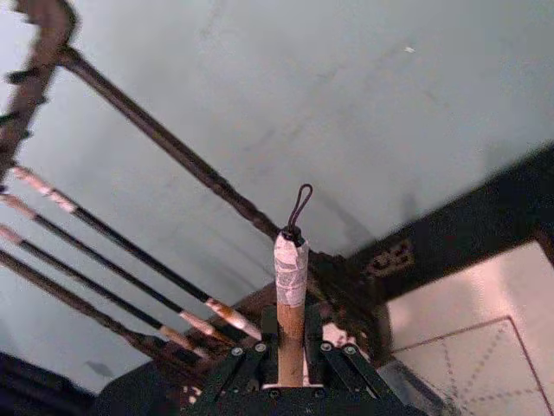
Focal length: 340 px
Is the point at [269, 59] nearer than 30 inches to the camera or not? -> Yep.
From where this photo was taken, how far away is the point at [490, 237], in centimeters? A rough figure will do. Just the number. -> 30
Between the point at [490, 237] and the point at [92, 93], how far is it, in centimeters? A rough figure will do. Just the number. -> 41
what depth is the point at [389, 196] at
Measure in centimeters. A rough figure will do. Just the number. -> 37
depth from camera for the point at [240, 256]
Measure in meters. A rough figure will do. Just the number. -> 0.47
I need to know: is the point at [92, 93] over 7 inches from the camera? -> Yep.
